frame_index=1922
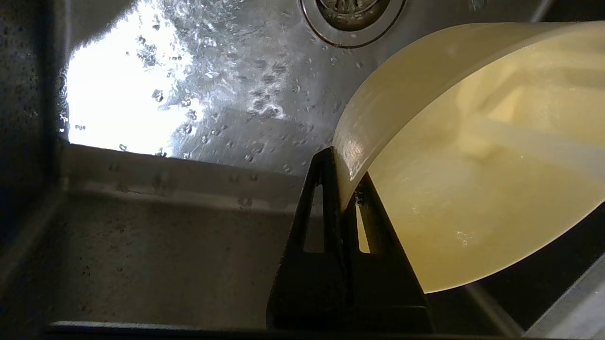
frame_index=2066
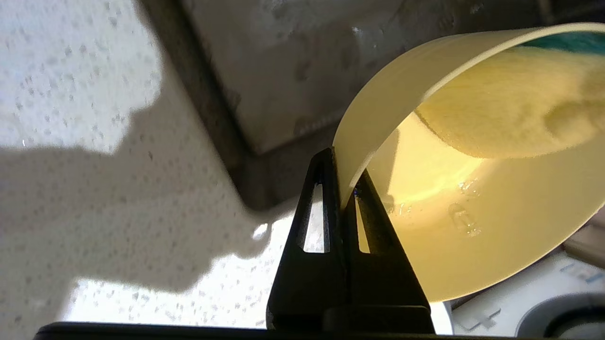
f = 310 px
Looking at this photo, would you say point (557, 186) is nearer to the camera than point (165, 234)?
yes
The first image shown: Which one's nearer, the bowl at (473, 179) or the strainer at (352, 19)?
the bowl
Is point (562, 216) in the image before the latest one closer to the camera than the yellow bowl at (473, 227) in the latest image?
yes
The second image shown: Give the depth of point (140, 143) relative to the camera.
around 6.8 inches
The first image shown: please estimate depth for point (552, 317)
around 13.0 inches
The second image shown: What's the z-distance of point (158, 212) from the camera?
around 7.1 inches
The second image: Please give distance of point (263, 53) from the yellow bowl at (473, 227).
around 12.6 inches
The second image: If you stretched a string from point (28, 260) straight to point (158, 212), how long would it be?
around 2.9 inches
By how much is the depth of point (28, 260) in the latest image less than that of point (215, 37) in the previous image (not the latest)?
4.4 inches
